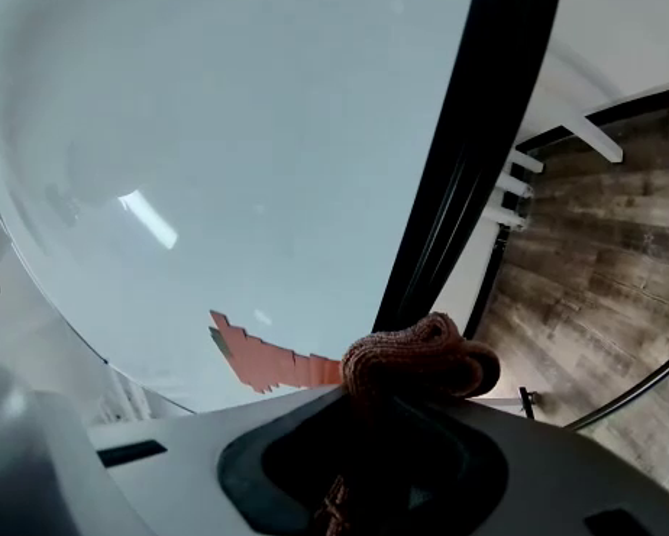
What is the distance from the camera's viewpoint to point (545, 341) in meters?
0.696

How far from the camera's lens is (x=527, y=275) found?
87.5 cm

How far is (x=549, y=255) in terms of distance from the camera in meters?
0.743

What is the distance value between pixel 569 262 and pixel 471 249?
56.7cm

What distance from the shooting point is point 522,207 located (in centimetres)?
96.4

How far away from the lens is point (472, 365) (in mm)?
80

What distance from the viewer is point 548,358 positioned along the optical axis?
66.1 cm

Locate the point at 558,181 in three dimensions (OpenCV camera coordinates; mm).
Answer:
(1049, -433, 691)

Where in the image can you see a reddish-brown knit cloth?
(416, 352)

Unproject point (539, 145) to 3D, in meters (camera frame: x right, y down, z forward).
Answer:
(1.083, -0.690, 0.795)

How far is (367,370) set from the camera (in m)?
0.089

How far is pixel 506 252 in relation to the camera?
42.31 inches
